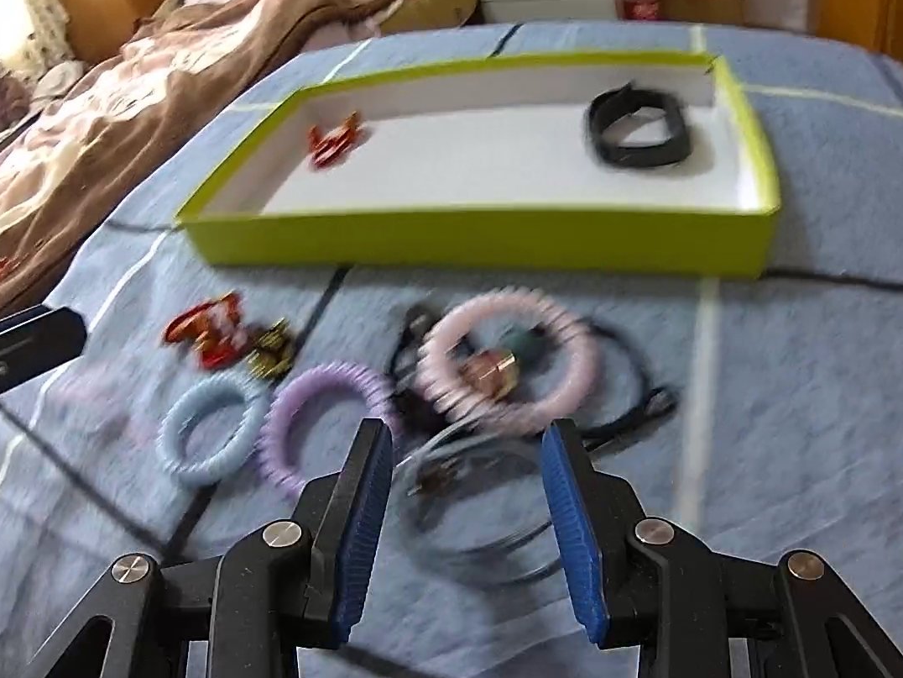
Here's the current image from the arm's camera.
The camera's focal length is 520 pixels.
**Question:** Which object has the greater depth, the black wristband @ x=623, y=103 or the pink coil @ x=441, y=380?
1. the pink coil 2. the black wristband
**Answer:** 2

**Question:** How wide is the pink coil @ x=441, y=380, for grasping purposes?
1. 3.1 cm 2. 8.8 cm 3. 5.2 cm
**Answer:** 3

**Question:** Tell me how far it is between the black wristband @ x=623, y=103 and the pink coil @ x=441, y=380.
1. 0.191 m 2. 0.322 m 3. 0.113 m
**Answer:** 1

